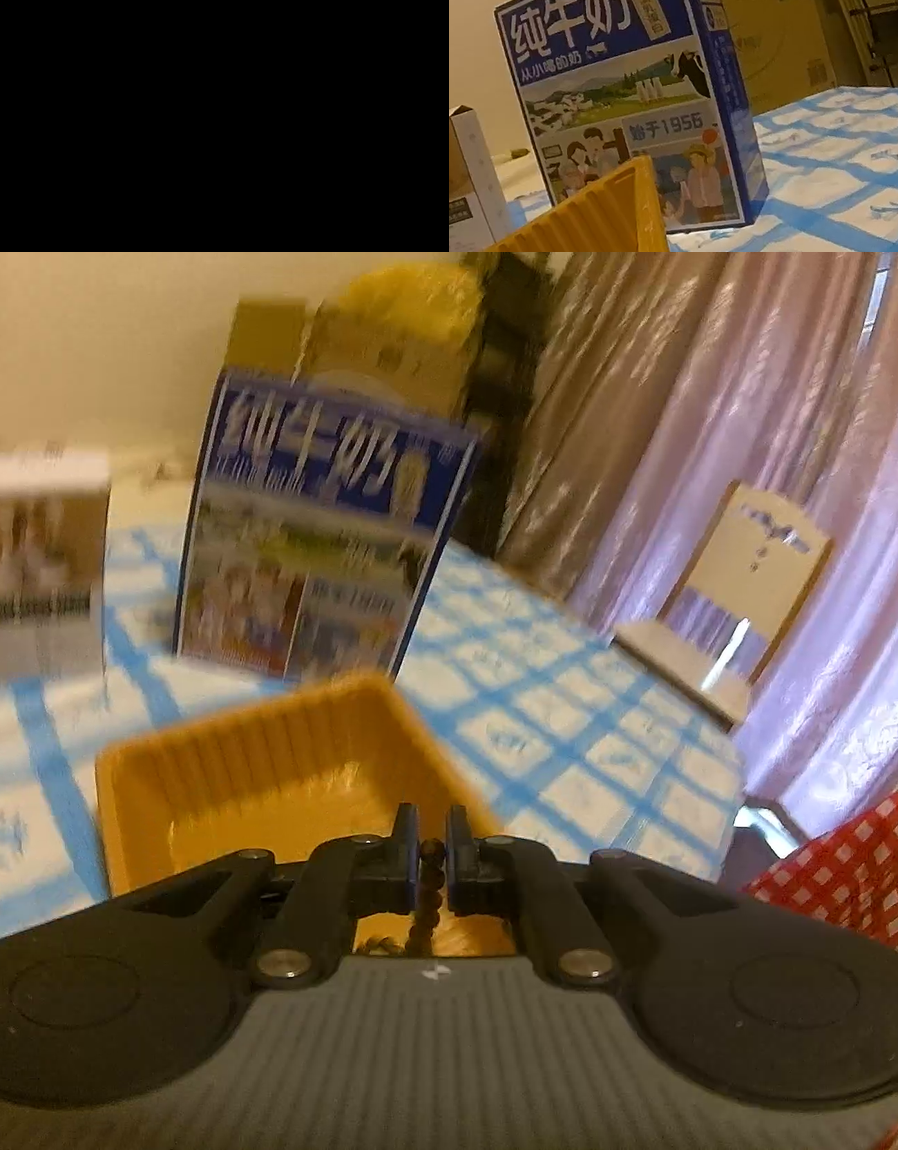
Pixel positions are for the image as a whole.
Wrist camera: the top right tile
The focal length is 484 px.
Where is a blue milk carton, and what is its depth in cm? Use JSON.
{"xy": [630, 99], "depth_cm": 46.3}
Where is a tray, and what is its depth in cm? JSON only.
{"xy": [585, 246], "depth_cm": 33.5}
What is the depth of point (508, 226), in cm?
54.8
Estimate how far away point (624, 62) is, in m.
0.453
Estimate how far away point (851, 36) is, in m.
1.400
